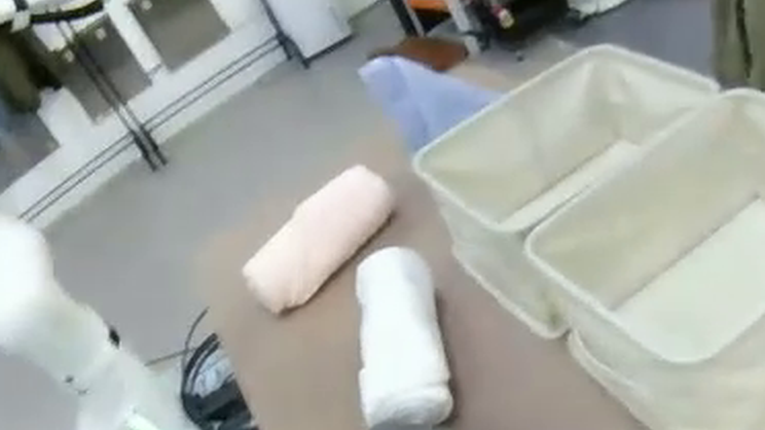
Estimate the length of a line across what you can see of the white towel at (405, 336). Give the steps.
Actual size ≈ 7.6 cm
Opposite edges: (361, 343), (438, 332)
Size in the image = sqrt((438 - 361)^2 + (343 - 332)^2) = 78 px
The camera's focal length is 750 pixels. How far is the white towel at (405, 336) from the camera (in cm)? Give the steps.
Distance = focal length * actual size / size in the image = 750 * 7.6 / 78 = 73.1 cm
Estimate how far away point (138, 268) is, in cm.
316.9
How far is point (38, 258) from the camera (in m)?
0.897
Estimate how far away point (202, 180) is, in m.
3.556
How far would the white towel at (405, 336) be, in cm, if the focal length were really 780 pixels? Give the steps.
Distance = focal length * actual size / size in the image = 780 * 7.6 / 78 = 76.0 cm
